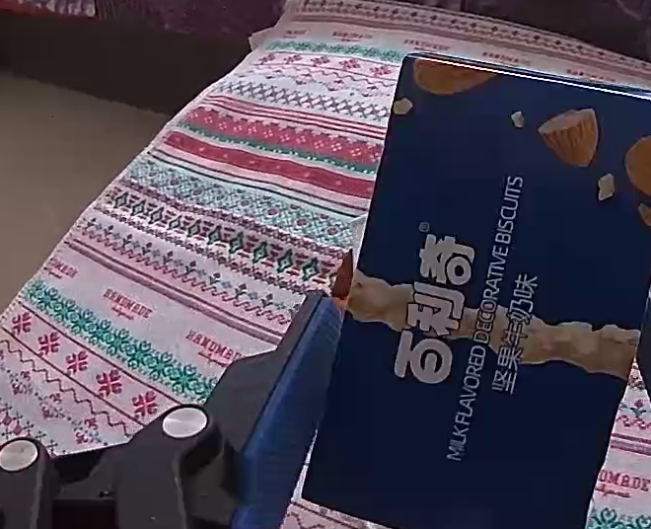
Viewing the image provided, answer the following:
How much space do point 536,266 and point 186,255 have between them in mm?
306

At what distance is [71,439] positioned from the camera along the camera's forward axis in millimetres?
313

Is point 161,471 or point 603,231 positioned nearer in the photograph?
point 161,471

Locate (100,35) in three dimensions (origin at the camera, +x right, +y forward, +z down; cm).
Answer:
(-36.9, 85.8, -33.0)

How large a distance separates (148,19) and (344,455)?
76.5cm

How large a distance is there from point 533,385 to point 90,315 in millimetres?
323

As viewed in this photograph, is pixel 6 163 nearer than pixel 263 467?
No

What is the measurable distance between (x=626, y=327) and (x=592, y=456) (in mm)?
25

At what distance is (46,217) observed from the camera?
85.3 centimetres

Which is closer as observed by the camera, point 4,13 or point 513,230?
point 513,230

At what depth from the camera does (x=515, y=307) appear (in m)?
0.10

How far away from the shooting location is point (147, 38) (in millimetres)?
793

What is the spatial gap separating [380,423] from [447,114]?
0.191ft

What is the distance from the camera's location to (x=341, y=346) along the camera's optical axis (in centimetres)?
11.4

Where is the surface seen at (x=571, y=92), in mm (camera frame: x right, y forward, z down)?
(44, 99, -31)

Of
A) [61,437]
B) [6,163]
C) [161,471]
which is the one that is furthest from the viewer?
[6,163]

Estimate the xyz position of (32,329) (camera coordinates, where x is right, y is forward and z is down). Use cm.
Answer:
(-19.3, 36.3, 4.8)

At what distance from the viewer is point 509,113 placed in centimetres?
10.2

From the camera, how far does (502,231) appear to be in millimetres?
103

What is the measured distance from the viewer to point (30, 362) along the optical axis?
0.35 metres

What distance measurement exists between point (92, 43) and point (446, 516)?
96.1 centimetres

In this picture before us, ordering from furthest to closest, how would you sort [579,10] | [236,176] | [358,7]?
[358,7] > [579,10] > [236,176]

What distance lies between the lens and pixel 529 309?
0.335ft
